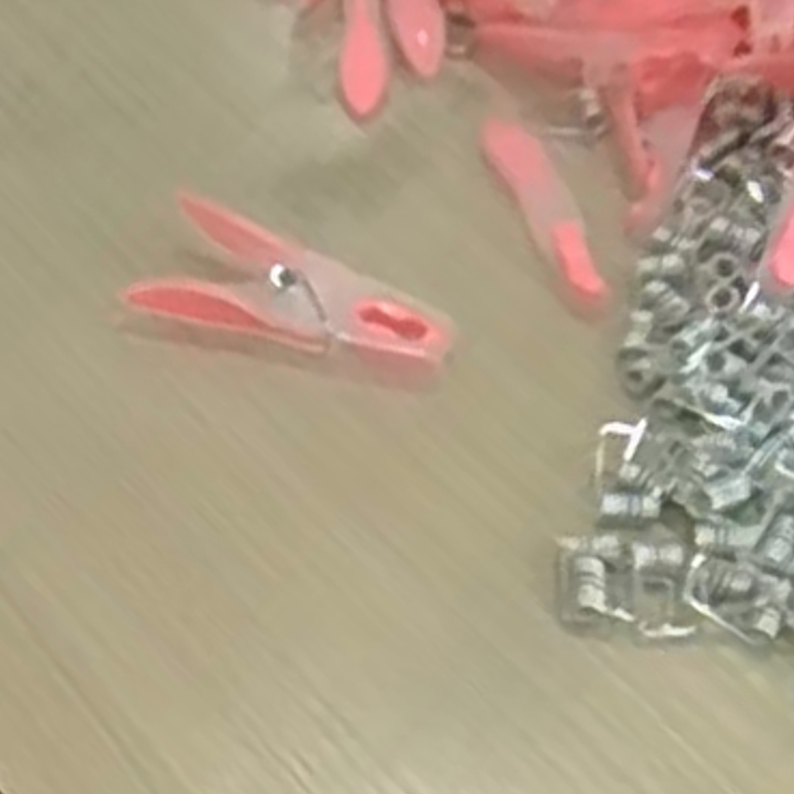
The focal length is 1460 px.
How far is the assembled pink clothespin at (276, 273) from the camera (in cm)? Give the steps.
Edges: (179, 206), (452, 336)
Real span ~ 7.6 cm
Apparent span = sqrt((452 - 179)**2 + (336 - 206)**2) = 302 px
Depth = focal length * real span / apparent span = 1460 * 7.6 / 302 = 36.7 cm
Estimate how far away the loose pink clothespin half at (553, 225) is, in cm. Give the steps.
Edges: (494, 117), (602, 304)
Real span ~ 5.7 cm
Apparent span = sqrt((602 - 494)**2 + (304 - 117)**2) = 216 px
Depth = focal length * real span / apparent span = 1460 * 5.7 / 216 = 38.5 cm
